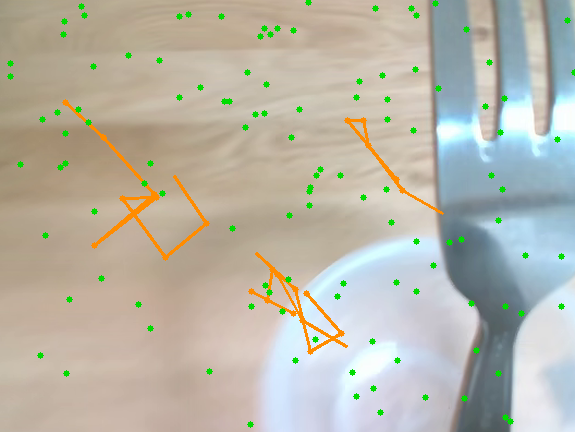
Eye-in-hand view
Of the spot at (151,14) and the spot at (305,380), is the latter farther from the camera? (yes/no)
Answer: No.
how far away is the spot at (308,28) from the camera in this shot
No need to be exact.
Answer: 47 cm.
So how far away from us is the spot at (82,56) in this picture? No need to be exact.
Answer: 44 cm.
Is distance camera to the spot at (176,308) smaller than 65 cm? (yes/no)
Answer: Yes.
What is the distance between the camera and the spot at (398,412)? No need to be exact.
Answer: 39 cm.
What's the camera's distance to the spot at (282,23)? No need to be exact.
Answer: 47 cm.
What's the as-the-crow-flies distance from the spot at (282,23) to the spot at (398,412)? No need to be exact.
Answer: 28 cm.
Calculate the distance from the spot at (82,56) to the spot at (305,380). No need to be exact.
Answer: 26 cm.
